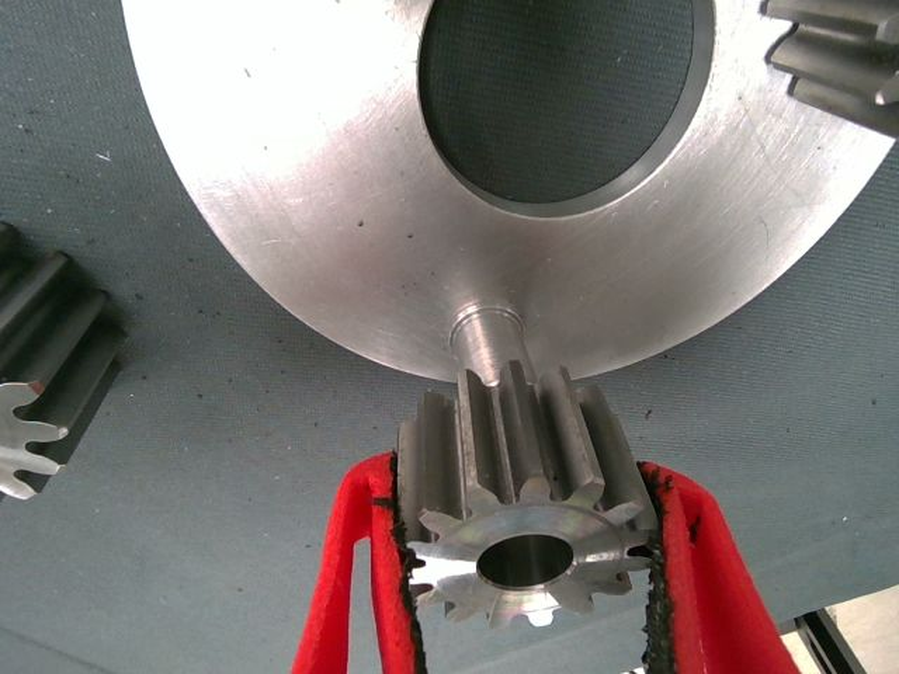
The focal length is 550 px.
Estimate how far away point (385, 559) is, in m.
0.076
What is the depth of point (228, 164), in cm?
9.6
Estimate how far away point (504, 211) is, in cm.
10.8
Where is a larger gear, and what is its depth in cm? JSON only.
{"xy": [528, 516], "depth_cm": 7.8}
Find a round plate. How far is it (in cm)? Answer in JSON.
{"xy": [285, 106], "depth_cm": 9.1}
